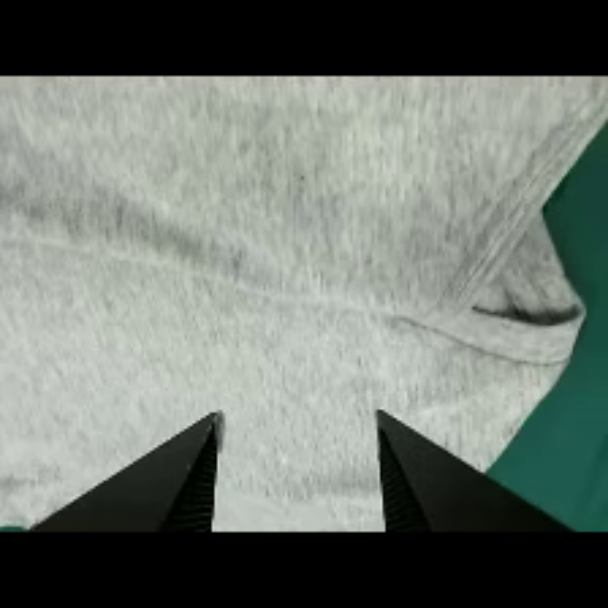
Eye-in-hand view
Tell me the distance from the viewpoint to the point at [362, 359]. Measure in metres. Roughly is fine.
0.24 metres from the camera.
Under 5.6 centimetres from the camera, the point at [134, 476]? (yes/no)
no
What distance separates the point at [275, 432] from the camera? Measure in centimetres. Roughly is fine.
Depth: 27 centimetres.
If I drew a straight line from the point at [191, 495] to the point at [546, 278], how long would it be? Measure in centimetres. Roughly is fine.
15 centimetres or so.
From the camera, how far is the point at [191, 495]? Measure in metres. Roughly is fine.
It's 0.13 metres away.
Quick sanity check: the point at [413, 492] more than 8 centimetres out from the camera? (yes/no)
yes
